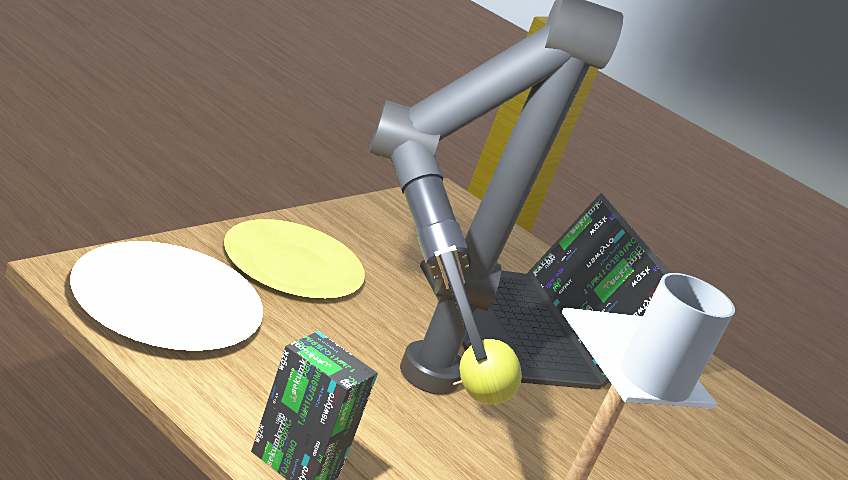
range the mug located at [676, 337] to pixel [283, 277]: 2.5 ft
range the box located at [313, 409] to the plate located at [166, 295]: 1.3 ft
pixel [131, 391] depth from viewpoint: 4.5 ft
